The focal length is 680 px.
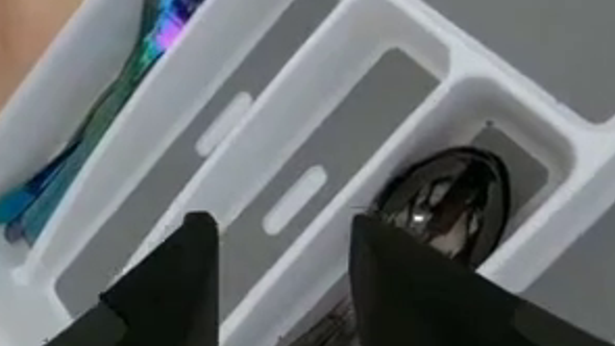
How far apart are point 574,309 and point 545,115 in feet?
0.260

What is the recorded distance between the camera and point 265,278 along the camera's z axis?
0.306 m

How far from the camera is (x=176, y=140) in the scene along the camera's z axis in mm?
370

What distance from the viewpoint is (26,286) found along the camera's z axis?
380mm

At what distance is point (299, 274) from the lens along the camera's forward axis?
0.310 meters

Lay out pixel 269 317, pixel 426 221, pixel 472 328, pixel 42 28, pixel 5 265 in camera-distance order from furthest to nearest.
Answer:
pixel 42 28
pixel 5 265
pixel 269 317
pixel 426 221
pixel 472 328

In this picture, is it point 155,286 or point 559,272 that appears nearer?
point 155,286

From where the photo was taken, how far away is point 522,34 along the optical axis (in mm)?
307

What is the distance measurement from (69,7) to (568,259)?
1.064 ft

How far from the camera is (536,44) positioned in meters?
0.304

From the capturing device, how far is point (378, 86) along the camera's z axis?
12.92 inches

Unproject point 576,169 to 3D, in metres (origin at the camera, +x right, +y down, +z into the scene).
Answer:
(0.095, -0.002, 0.257)

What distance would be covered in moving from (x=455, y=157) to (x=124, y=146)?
0.175 m

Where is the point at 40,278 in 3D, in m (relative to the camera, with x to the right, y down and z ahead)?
(-0.157, 0.062, 0.384)

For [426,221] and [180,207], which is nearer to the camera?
[426,221]

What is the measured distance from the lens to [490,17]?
1.027 ft

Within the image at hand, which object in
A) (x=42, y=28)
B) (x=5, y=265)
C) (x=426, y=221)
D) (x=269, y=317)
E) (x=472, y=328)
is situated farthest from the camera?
(x=42, y=28)

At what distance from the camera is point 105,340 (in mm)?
64

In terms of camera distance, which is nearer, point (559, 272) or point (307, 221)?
point (559, 272)

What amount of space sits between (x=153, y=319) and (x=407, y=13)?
0.790ft

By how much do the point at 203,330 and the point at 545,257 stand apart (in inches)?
8.96

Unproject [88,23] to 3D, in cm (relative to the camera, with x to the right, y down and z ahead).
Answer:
(-12.1, -8.2, 35.7)

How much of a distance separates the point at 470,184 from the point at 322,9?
12.5 centimetres
